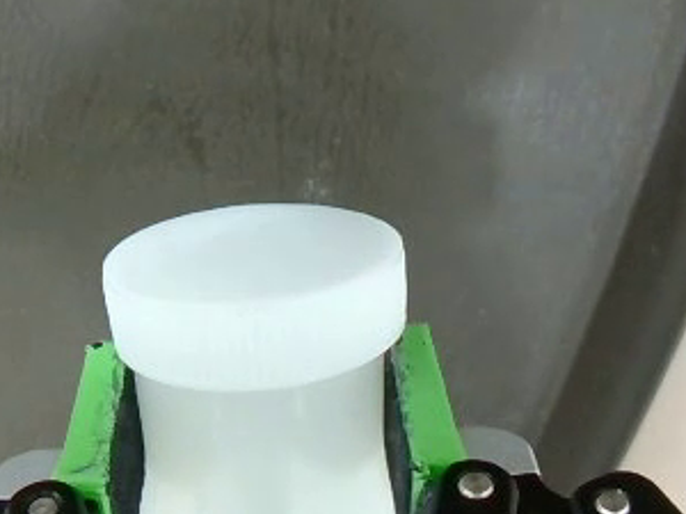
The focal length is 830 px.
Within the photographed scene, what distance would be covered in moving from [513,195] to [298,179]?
0.06m

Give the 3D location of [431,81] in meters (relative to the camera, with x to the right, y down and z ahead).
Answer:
(0.024, -0.047, 0.219)

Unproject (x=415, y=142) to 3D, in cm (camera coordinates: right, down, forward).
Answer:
(2.0, -3.1, 22.5)

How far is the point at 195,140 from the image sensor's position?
0.724 feet

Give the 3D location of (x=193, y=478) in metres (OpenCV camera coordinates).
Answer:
(-0.024, 0.037, 0.134)

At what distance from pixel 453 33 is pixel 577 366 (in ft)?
0.37

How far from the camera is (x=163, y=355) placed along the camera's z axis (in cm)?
12.9

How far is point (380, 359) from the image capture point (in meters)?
0.14

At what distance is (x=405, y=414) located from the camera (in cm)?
12.9

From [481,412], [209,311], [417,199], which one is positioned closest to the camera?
[209,311]

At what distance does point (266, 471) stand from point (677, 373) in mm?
186

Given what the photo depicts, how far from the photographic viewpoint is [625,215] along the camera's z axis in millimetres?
239

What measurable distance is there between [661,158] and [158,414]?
168 mm

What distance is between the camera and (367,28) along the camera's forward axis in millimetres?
212

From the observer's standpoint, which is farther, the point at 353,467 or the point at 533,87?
the point at 533,87

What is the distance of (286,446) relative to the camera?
13.2 cm

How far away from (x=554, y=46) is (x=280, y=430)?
13.9 cm

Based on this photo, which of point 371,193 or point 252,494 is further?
point 371,193

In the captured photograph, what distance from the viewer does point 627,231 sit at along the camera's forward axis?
24.1 centimetres

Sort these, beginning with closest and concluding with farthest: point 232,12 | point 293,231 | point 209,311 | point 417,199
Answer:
point 209,311 < point 293,231 < point 232,12 < point 417,199

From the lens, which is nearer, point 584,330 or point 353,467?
point 353,467

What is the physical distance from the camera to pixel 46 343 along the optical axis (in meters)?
0.24
